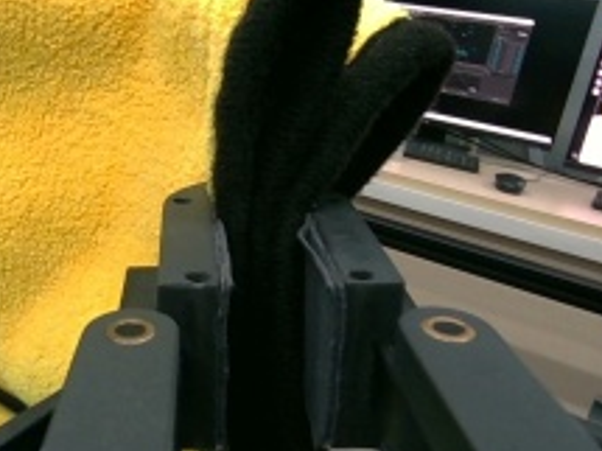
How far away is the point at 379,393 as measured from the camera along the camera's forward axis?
0.08m

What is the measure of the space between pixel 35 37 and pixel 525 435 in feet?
0.31

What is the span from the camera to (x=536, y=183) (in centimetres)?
150.8

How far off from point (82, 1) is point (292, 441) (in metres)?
0.08

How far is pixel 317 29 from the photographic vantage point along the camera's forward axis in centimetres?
8.9

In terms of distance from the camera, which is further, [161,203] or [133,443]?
[161,203]

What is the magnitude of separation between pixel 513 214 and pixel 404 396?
1.24 m

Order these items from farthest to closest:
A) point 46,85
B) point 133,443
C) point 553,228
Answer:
point 553,228
point 46,85
point 133,443

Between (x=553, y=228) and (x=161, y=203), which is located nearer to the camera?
(x=161, y=203)

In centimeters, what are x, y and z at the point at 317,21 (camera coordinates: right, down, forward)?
(0.2, -3.0, 8.9)

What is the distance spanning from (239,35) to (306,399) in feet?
0.17

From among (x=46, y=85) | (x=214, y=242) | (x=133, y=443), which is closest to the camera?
(x=133, y=443)

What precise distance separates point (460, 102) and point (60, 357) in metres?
1.65

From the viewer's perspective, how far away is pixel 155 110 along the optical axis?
0.11 metres

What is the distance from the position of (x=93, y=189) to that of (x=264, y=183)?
39mm

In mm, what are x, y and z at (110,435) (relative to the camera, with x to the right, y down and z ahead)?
(-16, 18, 51)

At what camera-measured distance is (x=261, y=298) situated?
91mm

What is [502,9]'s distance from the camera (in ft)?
5.18

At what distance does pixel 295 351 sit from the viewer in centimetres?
9.2

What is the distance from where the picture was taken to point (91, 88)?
10.8 centimetres

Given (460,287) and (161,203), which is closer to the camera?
(161,203)

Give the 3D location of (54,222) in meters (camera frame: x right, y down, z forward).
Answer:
(-0.048, 0.000, 0.113)

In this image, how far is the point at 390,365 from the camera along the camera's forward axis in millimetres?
77
